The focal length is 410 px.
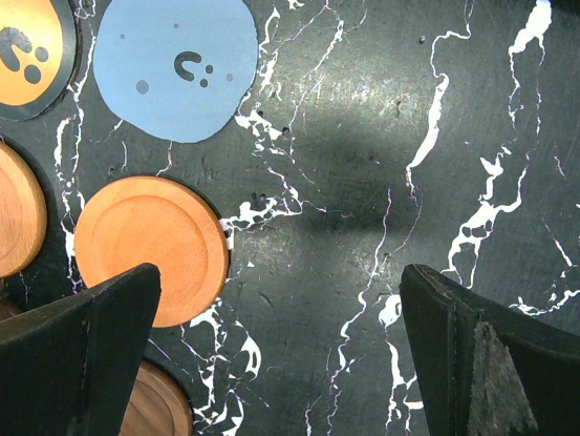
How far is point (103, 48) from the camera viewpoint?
220mm

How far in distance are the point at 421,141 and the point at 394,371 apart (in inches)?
5.32

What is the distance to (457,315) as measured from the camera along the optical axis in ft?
0.32

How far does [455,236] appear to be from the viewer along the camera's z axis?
222mm

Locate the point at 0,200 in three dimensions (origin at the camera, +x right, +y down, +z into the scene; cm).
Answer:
(-16.6, -1.0, 24.0)

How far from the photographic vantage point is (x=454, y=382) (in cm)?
9.9

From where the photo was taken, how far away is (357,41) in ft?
0.68

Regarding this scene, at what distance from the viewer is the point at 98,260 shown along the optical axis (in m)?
0.24

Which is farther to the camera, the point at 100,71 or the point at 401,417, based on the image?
the point at 401,417

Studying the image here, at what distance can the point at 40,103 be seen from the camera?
0.23 m

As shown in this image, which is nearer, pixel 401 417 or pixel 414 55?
pixel 414 55

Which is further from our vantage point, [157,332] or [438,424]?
[157,332]

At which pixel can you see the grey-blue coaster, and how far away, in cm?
(175,58), 21.6 cm

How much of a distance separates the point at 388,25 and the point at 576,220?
14.1 cm

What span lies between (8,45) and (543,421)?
11.06 inches

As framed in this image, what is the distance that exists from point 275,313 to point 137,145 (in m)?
0.12

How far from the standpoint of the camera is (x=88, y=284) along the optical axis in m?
0.24

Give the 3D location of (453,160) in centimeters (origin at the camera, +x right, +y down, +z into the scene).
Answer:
(8.6, -3.0, 21.3)
